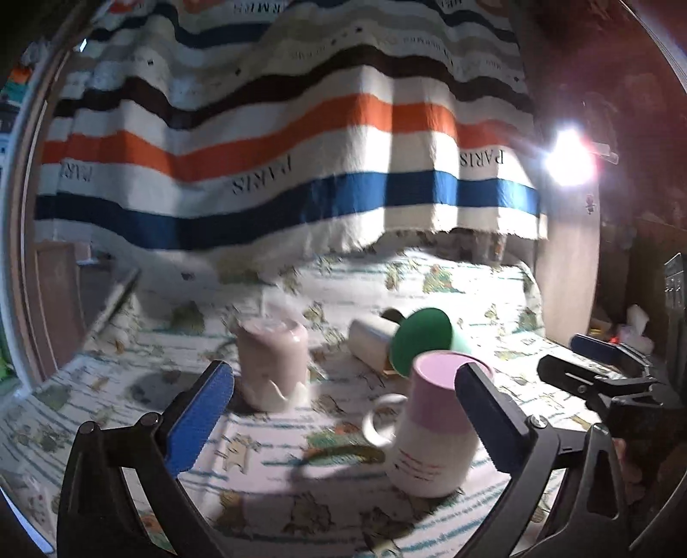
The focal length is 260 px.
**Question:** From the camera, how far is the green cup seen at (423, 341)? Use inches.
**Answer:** 12.3 in

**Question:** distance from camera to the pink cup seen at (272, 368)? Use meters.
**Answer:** 0.254 m

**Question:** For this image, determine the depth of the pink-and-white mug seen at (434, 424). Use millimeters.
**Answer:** 137 mm

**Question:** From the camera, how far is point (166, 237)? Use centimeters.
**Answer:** 35.8 cm

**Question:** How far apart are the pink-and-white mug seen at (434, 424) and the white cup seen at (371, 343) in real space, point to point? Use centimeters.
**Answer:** 23.3 cm

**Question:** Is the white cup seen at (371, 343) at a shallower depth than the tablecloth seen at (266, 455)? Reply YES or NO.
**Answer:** NO

